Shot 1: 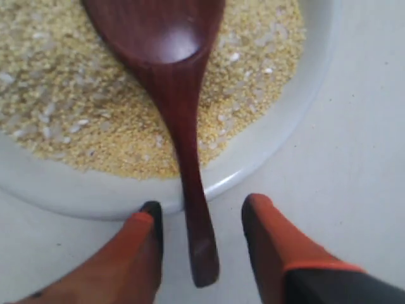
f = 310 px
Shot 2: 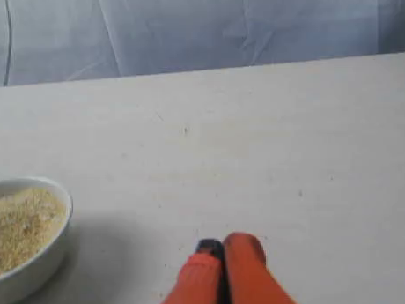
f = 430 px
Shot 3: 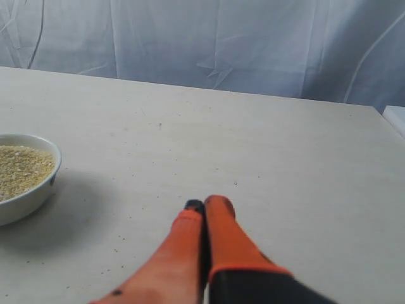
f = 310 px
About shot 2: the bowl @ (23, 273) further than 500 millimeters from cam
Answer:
No
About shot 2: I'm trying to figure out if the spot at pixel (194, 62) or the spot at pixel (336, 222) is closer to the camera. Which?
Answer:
The spot at pixel (336, 222)
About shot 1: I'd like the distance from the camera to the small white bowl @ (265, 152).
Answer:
Around 132 millimeters
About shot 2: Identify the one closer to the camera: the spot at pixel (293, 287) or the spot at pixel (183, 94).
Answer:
The spot at pixel (293, 287)
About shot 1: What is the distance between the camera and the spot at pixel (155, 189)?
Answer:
Around 122 millimeters
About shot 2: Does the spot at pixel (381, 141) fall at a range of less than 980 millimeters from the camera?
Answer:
Yes
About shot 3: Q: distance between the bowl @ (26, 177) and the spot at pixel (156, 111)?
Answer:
Around 269 millimeters
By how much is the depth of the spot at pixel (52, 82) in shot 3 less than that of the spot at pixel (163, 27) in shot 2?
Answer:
131 millimeters
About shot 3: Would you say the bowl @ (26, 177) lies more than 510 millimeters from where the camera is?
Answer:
No
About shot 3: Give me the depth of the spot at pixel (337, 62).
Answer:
Around 731 millimeters
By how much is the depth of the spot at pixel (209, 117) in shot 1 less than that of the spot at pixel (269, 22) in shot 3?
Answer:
570 millimeters
